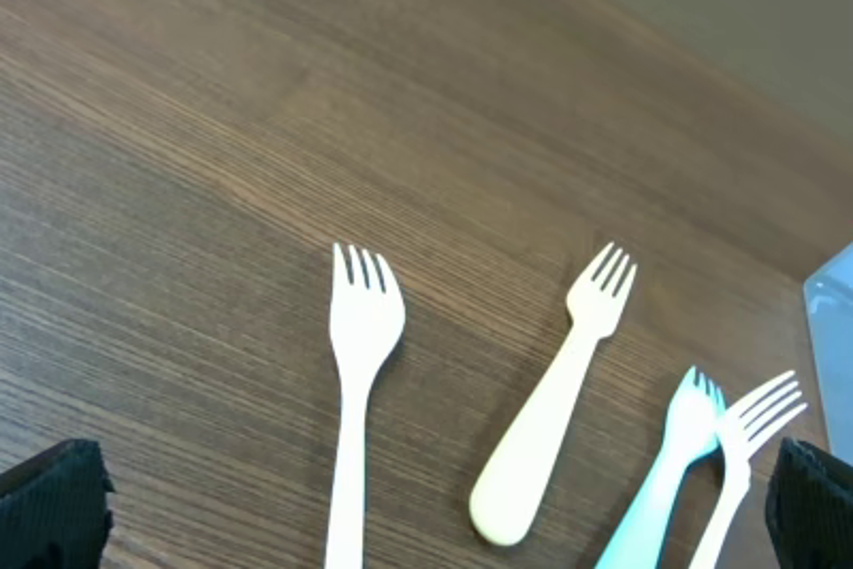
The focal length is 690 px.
Which way should the camera turn, left or right, for the thin white fork at (x=753, y=418) to still be visible after whatever is at the centre of the current view has left the frame?
right
In a selfie-style mirrored version of this photo, is the pale blue plastic fork at (x=636, y=565) on the right side?
no
